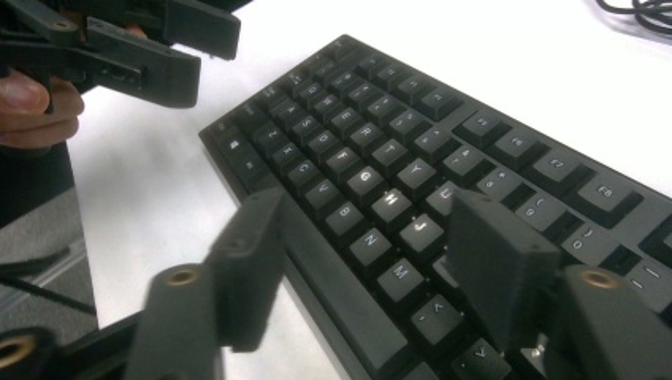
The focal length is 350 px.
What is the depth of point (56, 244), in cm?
118.6
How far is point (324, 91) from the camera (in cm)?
21.0
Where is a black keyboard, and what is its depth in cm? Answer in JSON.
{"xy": [360, 133], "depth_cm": 18.0}
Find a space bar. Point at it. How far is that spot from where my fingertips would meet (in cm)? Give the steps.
Where the fingertips would meet: at (362, 216), depth ≈ 11.2 cm
Space bar: at (376, 341), depth ≈ 12.1 cm
Forward = object depth - fingertip depth = 12.1 - 11.2 = 0.9 cm
Right of the fingertips ≈ 0.6 cm
Down from the fingertips ≈ 4.5 cm
Straight-line distance = √(forward² + right² + down²) = √(0.9² + 0.6² + 4.5²) = 4.6 cm
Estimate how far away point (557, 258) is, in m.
0.07
